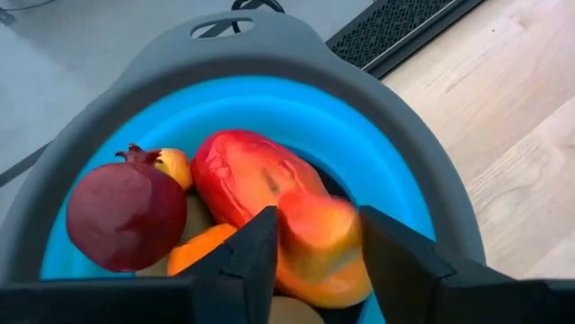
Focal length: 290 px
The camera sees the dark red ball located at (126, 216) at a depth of 4.5 in.
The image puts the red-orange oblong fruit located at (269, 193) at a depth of 5.3 in.
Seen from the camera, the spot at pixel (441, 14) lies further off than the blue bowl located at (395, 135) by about 9.7 in.
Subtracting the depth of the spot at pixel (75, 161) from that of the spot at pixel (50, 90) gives 59.3 in.
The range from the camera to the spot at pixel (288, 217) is 4.2 in.
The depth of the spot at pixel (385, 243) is 3.2 in.
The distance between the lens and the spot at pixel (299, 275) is 4.7 in.
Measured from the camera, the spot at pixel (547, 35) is 14.1 in away.
